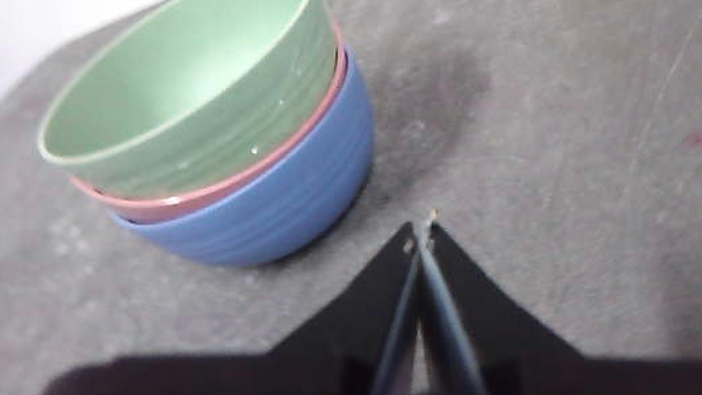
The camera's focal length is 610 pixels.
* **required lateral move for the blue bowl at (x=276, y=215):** Left.
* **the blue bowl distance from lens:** 28.4 cm.
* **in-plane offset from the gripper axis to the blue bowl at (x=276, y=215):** Left 6.8 cm; down 7.3 cm.
